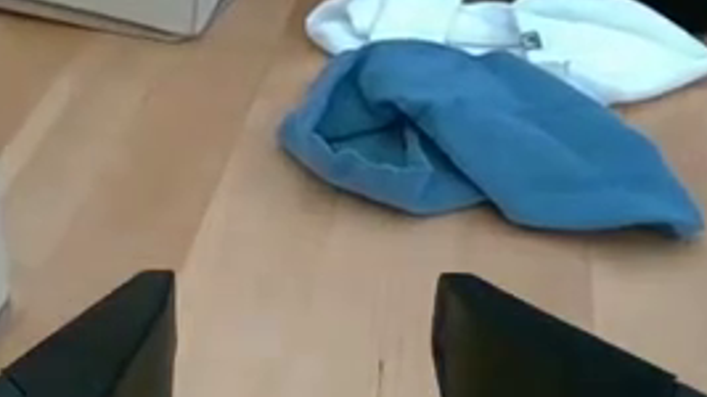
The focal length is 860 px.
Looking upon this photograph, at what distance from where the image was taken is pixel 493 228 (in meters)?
0.34

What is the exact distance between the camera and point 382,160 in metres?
0.35

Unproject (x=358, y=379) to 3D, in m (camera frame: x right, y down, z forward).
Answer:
(0.000, 0.058, 0.282)

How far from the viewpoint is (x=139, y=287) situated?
9.7 cm

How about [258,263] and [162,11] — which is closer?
[258,263]

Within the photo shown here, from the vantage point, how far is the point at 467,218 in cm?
34.5

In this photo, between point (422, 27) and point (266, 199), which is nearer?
point (266, 199)

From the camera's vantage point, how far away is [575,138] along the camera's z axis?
35.9 centimetres

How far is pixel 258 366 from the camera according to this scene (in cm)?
28.1

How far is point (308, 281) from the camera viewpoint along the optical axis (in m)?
0.31

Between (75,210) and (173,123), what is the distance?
6.7 centimetres

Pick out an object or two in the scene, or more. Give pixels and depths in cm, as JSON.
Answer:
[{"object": "white sock", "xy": [541, 27], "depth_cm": 42.0}, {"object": "blue sock", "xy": [501, 141], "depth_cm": 34.7}]

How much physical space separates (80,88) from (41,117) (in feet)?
0.09

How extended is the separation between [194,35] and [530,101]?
0.536ft

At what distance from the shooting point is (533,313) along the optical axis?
9.6 centimetres

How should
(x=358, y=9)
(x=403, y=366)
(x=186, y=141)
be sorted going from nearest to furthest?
(x=403, y=366) → (x=186, y=141) → (x=358, y=9)

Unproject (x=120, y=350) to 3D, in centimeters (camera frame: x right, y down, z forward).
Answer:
(-2.2, 1.4, 7.8)

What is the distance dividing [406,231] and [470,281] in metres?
0.23
